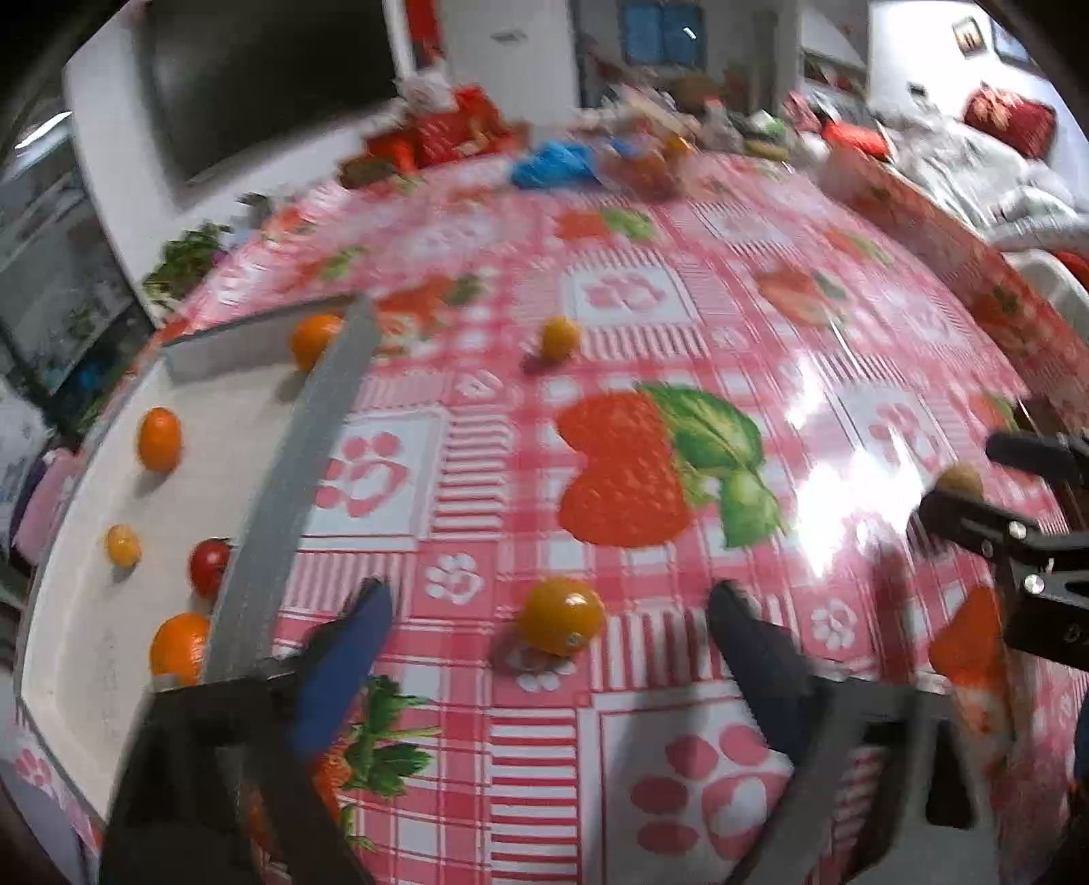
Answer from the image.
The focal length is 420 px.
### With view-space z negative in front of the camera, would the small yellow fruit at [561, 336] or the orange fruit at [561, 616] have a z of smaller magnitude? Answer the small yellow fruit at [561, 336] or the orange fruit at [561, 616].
the orange fruit

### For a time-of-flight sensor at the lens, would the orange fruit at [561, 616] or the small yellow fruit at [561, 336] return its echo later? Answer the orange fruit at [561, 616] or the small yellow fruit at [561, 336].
the small yellow fruit

